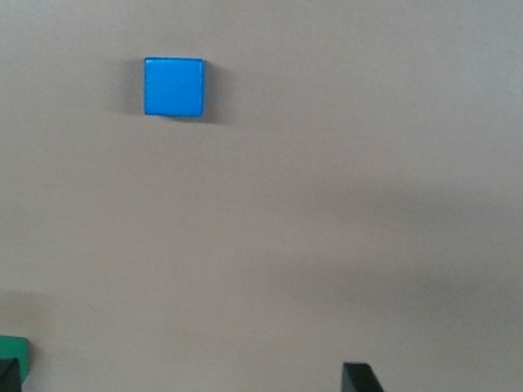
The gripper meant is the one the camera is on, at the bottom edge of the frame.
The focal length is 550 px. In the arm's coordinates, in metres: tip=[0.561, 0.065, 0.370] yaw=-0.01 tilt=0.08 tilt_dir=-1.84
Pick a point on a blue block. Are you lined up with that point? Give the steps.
Blue block: at (173, 80)
Going straight down, the gripper lands at: (216, 163)
Error right in the image ≈ -0.035 m
Error up in the image ≈ 0.081 m
Image right, in the arm's axes = (cos(yaw), sin(yaw)) = (cos(-0.01), sin(-0.01)) = (1.000, -0.010)
Image up, in the arm's axes = (-sin(yaw), cos(yaw)) = (0.010, 1.000)
Move = error right × image right + error up × image up = -0.035 × (1.000, -0.010) + 0.081 × (0.010, 1.000) = (-0.034, 0.081) m
New position = tip + move = (0.561, 0.065) + (-0.034, 0.081) = (0.527, 0.146) m
Distance to move = √((-0.034)² + 0.081²) = 0.088 m
Lined up (within 0.02 m)? 0.088 ≥ 0.02, so no
